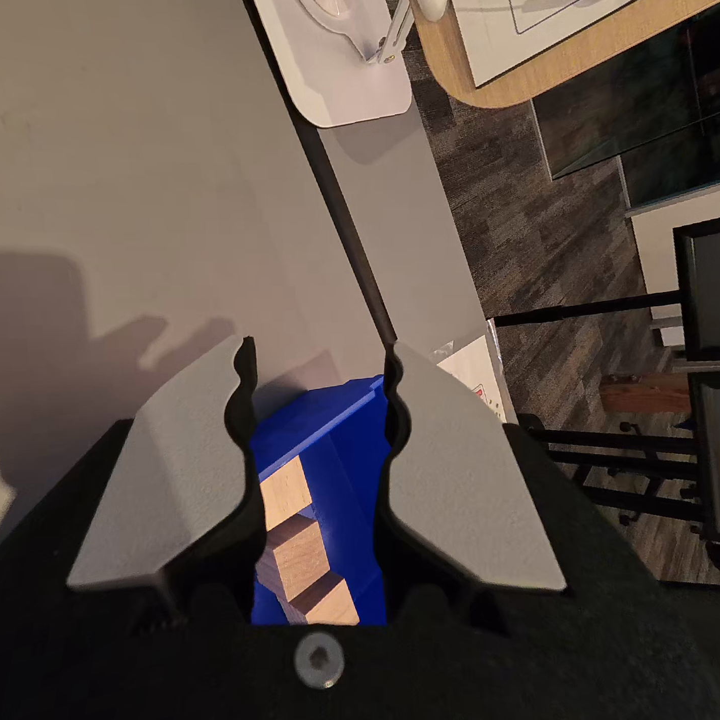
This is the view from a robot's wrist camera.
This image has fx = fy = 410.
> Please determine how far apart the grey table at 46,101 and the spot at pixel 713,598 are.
109.8 cm
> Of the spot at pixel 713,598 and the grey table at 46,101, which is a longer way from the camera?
The spot at pixel 713,598
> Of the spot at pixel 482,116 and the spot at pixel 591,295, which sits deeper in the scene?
The spot at pixel 591,295
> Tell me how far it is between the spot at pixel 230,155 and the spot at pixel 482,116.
207.0 cm
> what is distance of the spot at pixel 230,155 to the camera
29.7 cm
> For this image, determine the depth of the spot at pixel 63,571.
5.6 cm
